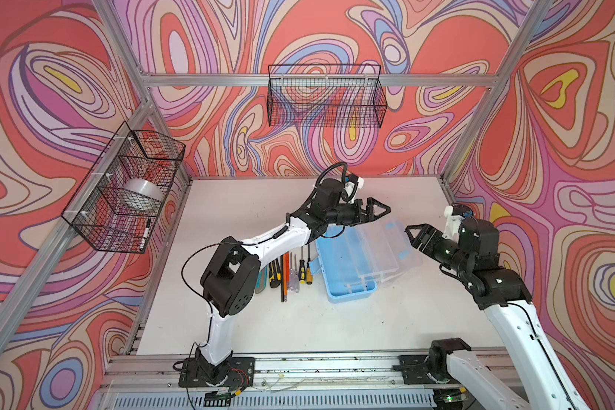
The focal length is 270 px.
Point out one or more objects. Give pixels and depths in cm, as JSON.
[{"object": "grey tape roll", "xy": [139, 195], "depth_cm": 70.7}]
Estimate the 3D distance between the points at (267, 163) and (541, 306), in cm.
106.5
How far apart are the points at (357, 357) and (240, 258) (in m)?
0.496
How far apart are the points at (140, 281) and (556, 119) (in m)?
1.342
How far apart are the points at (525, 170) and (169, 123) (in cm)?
123.2
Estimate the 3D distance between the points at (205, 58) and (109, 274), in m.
0.729
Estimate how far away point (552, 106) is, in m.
0.738
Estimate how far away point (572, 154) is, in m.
0.680
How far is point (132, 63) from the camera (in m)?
0.859
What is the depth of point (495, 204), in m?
0.958
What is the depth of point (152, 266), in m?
1.001
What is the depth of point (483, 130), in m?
1.033
